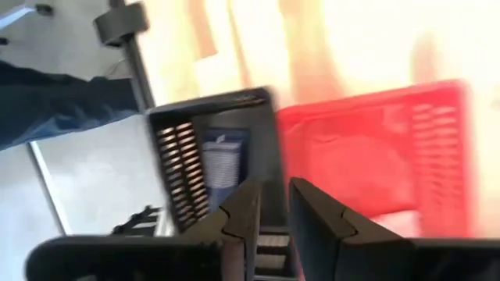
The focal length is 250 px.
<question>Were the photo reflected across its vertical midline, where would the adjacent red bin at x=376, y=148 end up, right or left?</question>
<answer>left</answer>
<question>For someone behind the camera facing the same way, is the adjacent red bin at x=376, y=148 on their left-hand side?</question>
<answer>no</answer>
